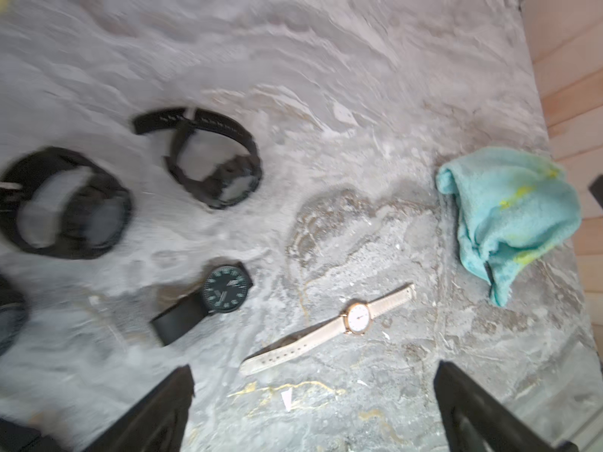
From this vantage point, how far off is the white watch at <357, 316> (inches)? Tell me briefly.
10.6 in, roughly.
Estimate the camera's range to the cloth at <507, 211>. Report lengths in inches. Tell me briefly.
It's 11.5 in away.
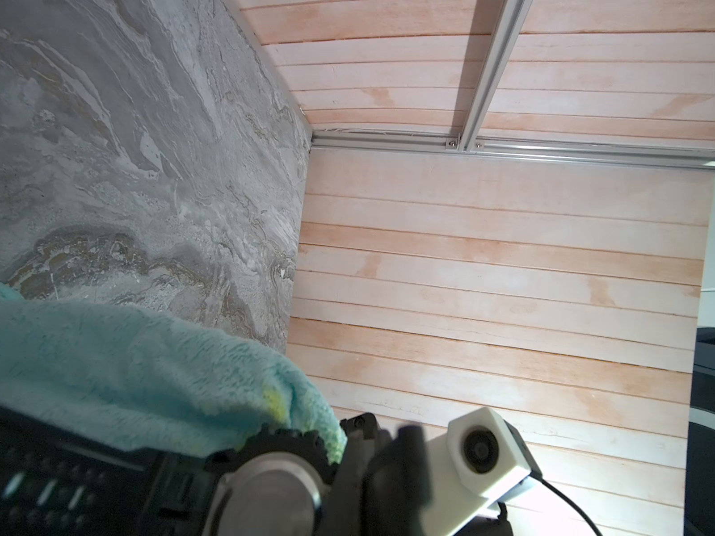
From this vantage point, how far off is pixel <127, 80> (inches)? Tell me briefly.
11.0 in, roughly.
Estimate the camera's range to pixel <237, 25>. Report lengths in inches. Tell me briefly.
It's 16.4 in away.
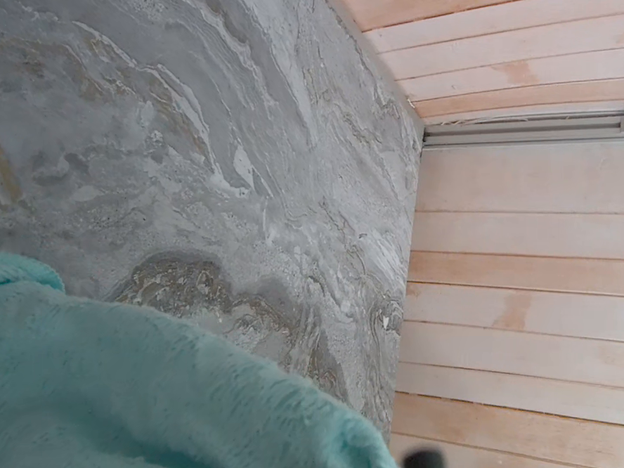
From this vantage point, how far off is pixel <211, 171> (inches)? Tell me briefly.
15.5 in, roughly.
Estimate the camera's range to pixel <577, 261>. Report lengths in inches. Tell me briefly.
It's 26.8 in away.
